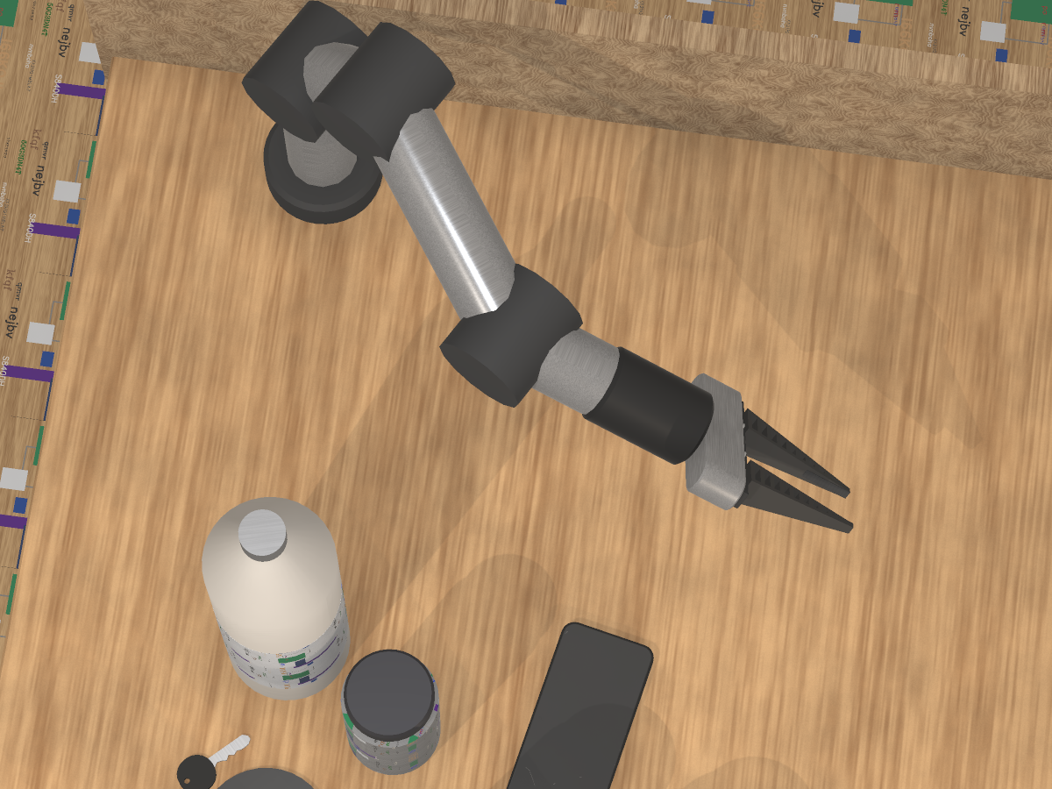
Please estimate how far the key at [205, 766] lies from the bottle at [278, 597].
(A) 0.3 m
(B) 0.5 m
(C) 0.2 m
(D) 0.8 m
(A) 0.3 m
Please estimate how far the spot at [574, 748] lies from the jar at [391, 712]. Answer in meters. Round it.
0.2 m
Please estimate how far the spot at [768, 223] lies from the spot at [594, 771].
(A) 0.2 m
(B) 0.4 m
(B) 0.4 m
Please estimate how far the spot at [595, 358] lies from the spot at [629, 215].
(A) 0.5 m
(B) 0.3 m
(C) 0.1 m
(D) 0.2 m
(B) 0.3 m
